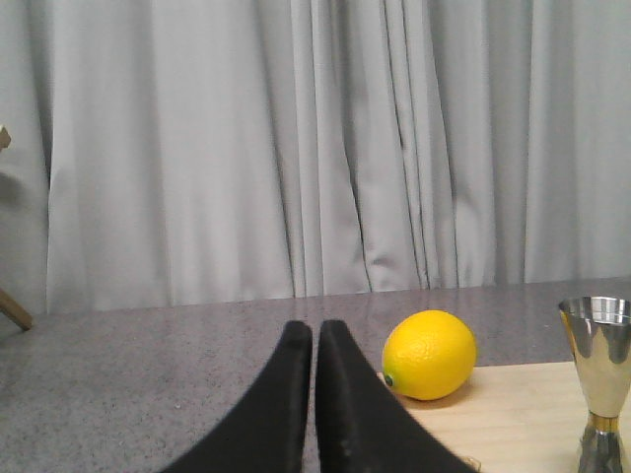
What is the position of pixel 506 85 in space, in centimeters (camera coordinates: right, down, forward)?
(30.1, -20.8, 77.4)

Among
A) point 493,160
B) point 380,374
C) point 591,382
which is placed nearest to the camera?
point 591,382

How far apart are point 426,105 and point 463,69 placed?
3.62 inches

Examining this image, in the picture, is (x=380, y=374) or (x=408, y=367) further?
(x=380, y=374)

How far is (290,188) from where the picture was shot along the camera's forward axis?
0.763 m

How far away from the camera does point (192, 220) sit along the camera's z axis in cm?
75.7

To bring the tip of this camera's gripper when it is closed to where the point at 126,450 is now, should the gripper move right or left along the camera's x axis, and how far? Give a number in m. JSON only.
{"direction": "left", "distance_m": 0.145}

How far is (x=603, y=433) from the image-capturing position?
0.266 m

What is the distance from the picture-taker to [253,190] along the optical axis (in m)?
0.738

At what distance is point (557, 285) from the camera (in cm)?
77.6

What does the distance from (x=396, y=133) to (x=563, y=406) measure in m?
0.459

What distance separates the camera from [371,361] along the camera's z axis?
52.3 centimetres

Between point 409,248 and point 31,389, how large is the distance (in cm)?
53.2

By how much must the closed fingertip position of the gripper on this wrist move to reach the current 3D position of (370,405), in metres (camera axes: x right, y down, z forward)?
(0.009, -0.003, -0.038)

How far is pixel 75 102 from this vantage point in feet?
2.252

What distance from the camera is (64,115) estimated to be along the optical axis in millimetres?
689

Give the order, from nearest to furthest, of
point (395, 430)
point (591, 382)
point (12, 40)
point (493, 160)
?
point (395, 430)
point (591, 382)
point (12, 40)
point (493, 160)

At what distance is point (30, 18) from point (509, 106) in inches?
28.26

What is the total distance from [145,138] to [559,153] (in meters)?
0.647

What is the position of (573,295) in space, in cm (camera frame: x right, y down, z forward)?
(38.2, 11.7, 72.8)

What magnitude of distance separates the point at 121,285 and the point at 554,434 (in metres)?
0.611

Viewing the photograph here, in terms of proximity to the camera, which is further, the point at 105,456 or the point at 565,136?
the point at 565,136

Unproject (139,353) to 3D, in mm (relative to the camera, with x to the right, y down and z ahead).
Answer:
(-206, 160, 572)

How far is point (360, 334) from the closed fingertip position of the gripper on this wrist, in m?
0.502

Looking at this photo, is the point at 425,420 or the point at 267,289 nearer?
the point at 425,420

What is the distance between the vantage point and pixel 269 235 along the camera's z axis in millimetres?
753

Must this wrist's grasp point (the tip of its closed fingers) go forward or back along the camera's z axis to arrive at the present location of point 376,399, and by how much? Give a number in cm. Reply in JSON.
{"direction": "back", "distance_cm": 3.7}
